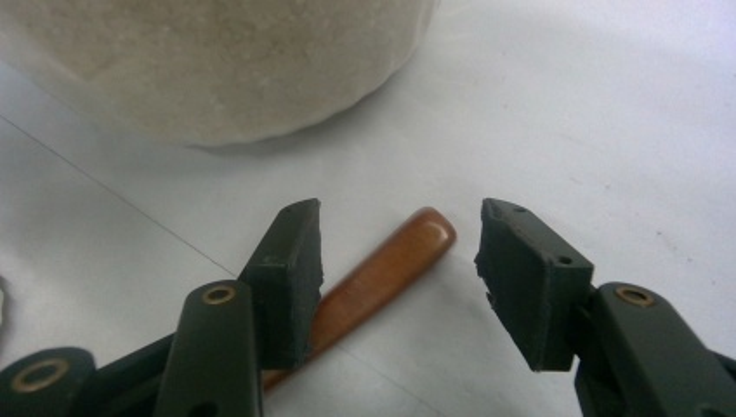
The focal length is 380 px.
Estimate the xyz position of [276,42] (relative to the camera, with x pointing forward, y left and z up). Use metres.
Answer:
(0.094, 0.023, 0.041)

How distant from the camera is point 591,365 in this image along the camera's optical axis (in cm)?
6.7

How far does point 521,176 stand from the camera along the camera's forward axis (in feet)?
0.455

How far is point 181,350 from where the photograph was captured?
56 mm

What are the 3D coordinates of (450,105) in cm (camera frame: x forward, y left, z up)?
(15.4, -3.4, 4.2)

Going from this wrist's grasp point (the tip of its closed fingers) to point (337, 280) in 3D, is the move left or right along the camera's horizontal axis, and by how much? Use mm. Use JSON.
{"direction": "left", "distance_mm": 19}

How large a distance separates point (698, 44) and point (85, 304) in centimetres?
26.1

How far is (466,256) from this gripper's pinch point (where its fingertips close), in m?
0.030

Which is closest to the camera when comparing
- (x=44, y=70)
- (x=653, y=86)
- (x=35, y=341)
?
(x=44, y=70)

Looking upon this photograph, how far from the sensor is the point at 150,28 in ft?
0.267

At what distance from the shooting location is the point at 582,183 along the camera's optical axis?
136 mm

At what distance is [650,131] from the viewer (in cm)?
14.4

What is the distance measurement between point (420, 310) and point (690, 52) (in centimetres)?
16.1

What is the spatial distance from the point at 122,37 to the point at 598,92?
0.540ft

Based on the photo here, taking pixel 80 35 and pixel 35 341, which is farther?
pixel 35 341

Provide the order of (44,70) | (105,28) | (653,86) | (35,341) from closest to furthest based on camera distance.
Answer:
(105,28) < (44,70) < (35,341) < (653,86)

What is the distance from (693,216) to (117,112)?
0.191 meters

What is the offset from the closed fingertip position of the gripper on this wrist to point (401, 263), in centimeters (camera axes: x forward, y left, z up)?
(1.0, -0.2, -1.1)

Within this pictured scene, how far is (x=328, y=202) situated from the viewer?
0.138 meters

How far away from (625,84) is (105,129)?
218 mm

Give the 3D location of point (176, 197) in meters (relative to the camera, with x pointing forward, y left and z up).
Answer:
(0.142, 0.072, 0.004)

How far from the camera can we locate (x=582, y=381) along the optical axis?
67mm

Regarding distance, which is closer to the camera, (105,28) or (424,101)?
(105,28)

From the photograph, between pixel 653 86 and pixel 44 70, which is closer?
pixel 44 70

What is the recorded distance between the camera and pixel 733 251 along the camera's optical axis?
0.406 ft

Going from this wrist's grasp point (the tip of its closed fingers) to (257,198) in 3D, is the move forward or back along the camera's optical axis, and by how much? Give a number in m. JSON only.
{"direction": "forward", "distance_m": 0.027}

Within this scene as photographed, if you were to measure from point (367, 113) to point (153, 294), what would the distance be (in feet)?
0.335
